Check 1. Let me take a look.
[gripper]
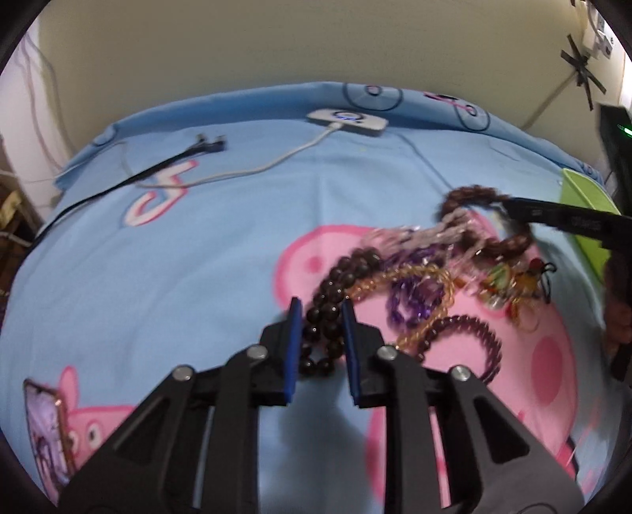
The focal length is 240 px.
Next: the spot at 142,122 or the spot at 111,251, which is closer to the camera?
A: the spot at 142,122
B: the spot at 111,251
B: the spot at 111,251
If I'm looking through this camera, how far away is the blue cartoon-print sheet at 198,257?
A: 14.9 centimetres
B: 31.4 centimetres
A: 14.9 centimetres
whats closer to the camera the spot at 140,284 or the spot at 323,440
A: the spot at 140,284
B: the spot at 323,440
B: the spot at 323,440
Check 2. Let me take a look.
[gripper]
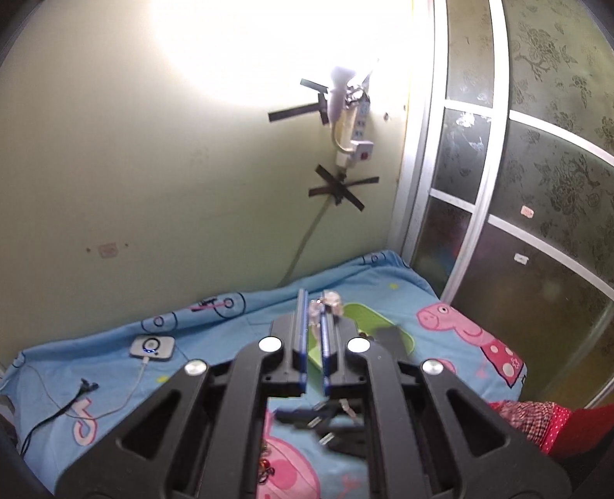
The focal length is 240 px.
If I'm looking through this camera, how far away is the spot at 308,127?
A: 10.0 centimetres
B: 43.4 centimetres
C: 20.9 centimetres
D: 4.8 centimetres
B: 43.4 centimetres
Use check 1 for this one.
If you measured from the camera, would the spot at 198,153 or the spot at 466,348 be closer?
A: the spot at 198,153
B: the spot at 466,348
B: the spot at 466,348
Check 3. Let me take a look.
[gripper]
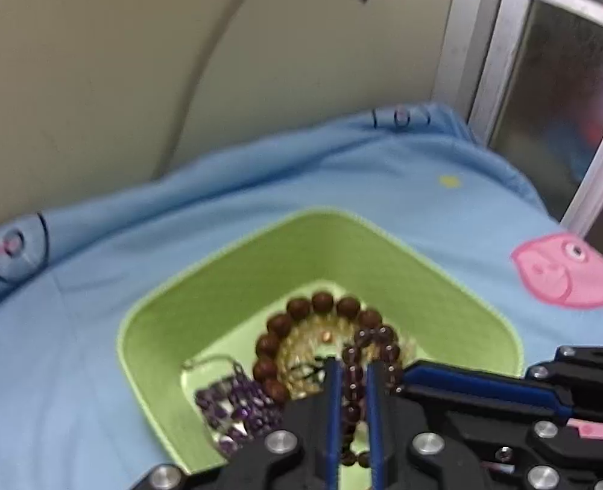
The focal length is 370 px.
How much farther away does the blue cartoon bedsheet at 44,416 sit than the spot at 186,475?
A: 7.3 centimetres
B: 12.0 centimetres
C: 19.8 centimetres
B: 12.0 centimetres
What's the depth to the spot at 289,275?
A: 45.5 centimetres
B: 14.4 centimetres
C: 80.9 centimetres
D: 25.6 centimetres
D: 25.6 centimetres
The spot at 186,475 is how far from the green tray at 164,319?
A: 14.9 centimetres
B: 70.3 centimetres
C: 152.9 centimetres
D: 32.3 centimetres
A: 14.9 centimetres
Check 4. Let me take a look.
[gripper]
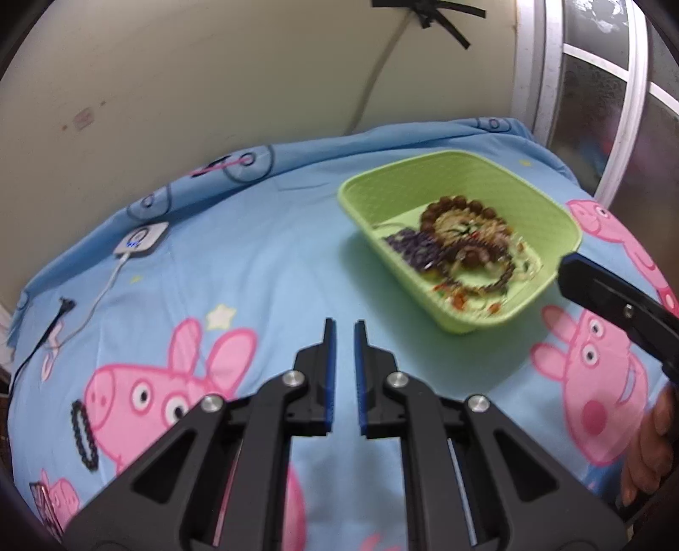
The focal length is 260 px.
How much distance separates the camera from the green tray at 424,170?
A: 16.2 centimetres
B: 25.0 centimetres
B: 25.0 centimetres
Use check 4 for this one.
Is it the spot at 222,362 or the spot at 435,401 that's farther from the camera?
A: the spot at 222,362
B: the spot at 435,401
A: the spot at 222,362
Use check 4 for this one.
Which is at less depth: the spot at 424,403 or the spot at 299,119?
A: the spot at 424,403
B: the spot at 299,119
A: the spot at 424,403
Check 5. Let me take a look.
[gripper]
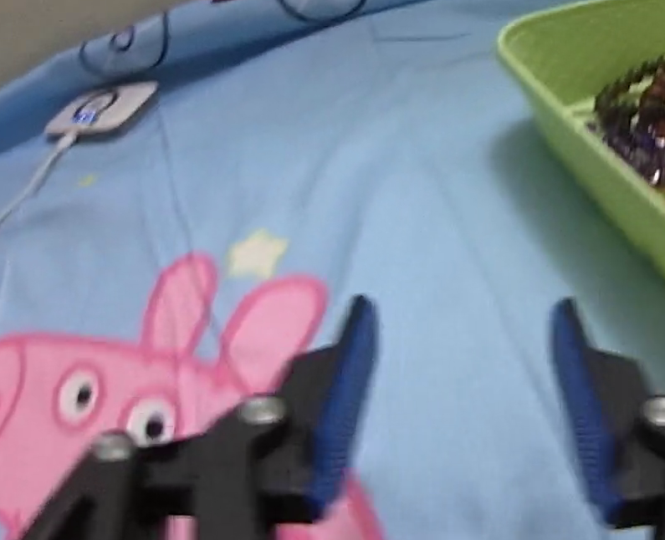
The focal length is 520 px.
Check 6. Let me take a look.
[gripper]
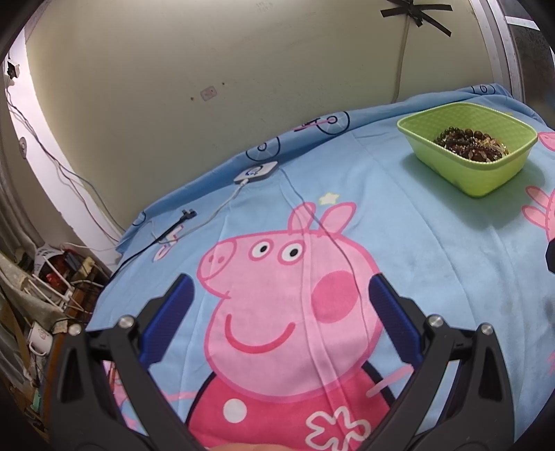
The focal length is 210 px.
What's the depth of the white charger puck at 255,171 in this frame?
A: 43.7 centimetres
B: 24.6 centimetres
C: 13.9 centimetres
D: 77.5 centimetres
A: 43.7 centimetres
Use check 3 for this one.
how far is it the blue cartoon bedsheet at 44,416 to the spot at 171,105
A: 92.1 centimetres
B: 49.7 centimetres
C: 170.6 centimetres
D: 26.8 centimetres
D: 26.8 centimetres
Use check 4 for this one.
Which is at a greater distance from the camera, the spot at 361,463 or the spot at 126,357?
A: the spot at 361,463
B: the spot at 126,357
B: the spot at 126,357
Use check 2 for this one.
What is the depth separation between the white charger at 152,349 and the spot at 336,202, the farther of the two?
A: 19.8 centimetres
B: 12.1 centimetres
A: 19.8 centimetres
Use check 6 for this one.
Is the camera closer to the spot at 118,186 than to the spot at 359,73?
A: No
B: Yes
A: No
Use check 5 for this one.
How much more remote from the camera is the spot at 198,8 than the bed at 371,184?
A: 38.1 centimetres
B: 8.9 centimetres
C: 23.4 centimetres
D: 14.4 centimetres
B: 8.9 centimetres
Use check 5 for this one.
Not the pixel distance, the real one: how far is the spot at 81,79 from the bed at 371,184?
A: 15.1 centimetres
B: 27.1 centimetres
B: 27.1 centimetres
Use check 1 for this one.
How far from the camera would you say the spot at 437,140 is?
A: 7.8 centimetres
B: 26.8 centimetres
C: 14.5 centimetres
B: 26.8 centimetres
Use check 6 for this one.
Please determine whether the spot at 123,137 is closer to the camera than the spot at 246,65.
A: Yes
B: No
B: No
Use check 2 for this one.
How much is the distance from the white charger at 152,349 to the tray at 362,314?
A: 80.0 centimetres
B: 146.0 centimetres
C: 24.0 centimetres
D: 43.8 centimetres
D: 43.8 centimetres
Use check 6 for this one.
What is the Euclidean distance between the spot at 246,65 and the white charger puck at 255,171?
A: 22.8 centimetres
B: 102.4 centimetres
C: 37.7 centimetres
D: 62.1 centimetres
A: 22.8 centimetres
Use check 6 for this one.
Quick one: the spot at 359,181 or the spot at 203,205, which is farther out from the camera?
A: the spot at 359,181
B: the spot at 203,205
B: the spot at 203,205
